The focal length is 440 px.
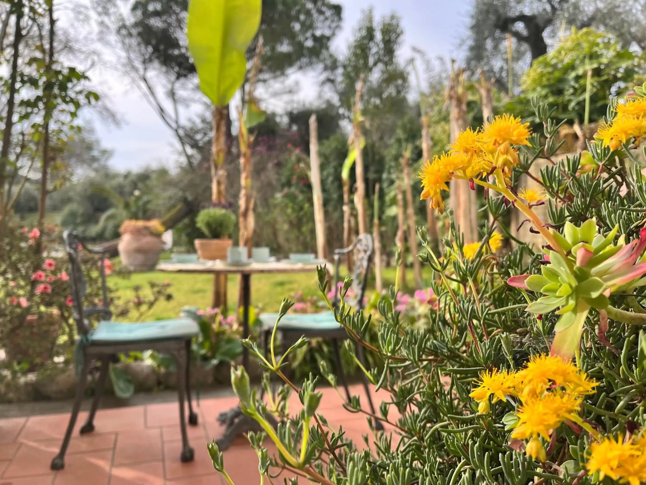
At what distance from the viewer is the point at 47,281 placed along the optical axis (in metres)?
2.46

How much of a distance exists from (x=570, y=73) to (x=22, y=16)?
2861mm

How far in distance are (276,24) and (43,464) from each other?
18.9ft

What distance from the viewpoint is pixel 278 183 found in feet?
18.9

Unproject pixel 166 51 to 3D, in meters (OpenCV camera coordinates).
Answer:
(-2.11, -2.57, 5.98)

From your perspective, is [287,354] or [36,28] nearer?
[287,354]

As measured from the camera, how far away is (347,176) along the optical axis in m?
4.16

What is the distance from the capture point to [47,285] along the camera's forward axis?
2.42 meters

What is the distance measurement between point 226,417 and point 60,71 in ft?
6.69

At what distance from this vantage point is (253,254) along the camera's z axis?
100 inches

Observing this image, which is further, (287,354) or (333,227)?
(333,227)

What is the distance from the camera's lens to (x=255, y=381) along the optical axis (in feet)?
8.73

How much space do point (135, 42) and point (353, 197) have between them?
3.65m

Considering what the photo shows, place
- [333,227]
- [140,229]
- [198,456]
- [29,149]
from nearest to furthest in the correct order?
[198,456] < [29,149] < [140,229] < [333,227]

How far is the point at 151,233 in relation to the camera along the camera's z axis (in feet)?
11.6

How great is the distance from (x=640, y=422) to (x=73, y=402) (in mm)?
2628

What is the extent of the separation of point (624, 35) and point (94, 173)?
5.15 metres

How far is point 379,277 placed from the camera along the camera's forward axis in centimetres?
395

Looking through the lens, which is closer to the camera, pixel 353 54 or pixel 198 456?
pixel 198 456

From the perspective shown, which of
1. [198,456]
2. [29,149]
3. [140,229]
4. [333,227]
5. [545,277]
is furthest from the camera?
[333,227]

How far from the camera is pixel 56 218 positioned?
4539 mm

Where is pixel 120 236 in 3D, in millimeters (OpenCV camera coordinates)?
(-2099, -59, 4609)

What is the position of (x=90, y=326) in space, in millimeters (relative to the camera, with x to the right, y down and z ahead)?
(-1113, 401, 2127)
